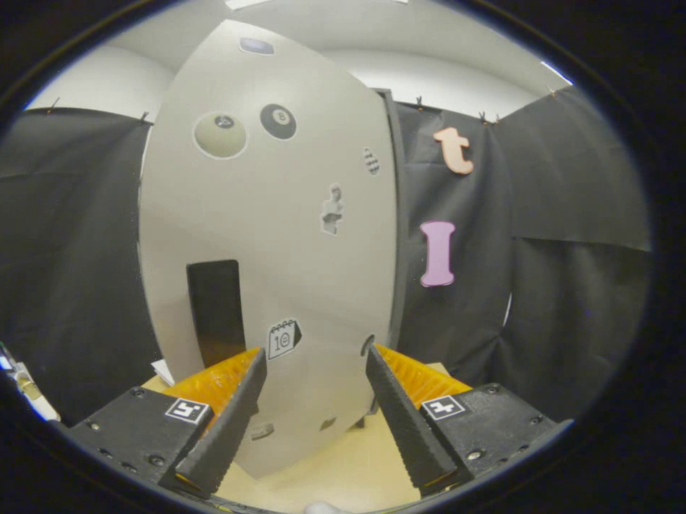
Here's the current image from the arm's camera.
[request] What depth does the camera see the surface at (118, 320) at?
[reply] That's 0.623 m.
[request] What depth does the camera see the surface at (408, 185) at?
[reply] That's 0.834 m.
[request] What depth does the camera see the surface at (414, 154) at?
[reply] That's 0.821 m.
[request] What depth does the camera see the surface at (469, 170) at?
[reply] That's 0.815 m.
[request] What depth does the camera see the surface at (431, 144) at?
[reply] That's 0.813 m.
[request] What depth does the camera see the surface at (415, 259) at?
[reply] That's 0.857 m.
